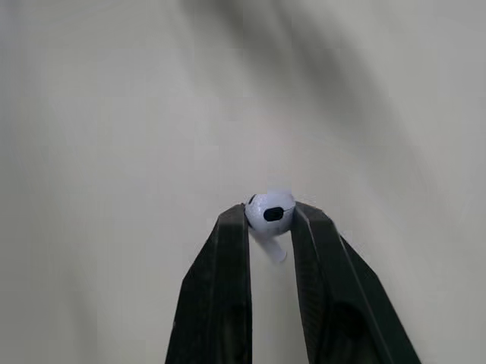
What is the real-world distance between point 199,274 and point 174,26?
200 mm

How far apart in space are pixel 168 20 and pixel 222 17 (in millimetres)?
40

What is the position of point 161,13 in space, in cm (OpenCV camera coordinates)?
(-6.1, -12.4, 21.4)

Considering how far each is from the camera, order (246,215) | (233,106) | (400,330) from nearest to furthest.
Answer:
1. (400,330)
2. (246,215)
3. (233,106)

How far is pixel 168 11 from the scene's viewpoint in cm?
21.4

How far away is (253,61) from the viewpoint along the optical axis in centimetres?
20.4

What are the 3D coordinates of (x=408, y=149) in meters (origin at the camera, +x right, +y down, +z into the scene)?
(0.105, -0.022, 0.188)

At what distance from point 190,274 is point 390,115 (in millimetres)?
179

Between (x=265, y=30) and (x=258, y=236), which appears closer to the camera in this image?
(x=258, y=236)

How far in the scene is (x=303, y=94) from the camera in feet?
0.65

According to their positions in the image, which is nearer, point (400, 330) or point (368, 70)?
point (400, 330)

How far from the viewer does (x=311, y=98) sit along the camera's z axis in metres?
0.20

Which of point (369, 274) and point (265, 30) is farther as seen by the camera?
point (265, 30)

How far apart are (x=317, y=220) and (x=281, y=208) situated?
1.6 centimetres

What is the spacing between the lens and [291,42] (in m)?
0.21

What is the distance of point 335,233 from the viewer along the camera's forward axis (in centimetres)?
7.5

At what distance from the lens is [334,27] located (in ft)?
0.70

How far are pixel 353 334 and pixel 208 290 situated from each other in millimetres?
31

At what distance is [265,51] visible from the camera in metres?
0.21

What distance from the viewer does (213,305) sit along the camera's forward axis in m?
0.06

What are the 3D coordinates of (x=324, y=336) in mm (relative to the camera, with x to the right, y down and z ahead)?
(18, 34, 64)

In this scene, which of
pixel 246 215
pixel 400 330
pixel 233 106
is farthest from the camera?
pixel 233 106

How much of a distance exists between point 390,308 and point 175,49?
20.4 cm
